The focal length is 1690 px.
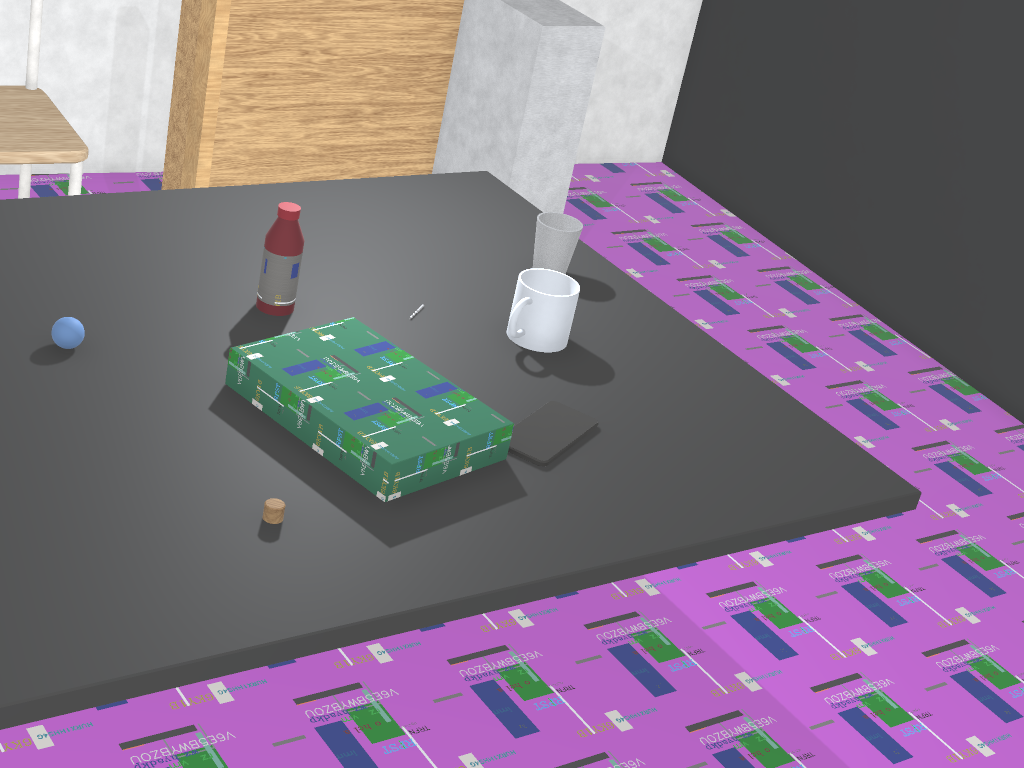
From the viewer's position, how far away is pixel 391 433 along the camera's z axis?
197.6 centimetres

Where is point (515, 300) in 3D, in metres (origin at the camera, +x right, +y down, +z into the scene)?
(0.005, -0.116, 2.356)

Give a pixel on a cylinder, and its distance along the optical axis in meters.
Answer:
(273, 511), 1.847 meters

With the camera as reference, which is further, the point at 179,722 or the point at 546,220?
the point at 179,722

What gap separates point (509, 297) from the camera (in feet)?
8.191

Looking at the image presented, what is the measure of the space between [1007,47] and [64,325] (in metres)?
3.256

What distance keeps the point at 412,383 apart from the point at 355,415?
12.1 cm

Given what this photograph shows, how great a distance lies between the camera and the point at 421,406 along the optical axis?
2047mm

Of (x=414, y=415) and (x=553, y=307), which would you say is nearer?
(x=414, y=415)

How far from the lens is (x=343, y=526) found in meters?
1.880

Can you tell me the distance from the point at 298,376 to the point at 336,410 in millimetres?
85

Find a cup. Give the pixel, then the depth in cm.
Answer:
(555, 240), 253.5 cm

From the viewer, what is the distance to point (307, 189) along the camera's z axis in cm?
270.5

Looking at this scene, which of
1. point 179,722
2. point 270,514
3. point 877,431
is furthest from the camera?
point 877,431

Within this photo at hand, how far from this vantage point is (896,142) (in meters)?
4.976

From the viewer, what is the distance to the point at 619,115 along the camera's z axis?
18.905 feet

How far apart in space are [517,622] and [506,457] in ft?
4.437

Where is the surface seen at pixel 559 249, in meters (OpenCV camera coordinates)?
(0.071, -0.202, 2.544)

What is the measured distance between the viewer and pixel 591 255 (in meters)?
2.697
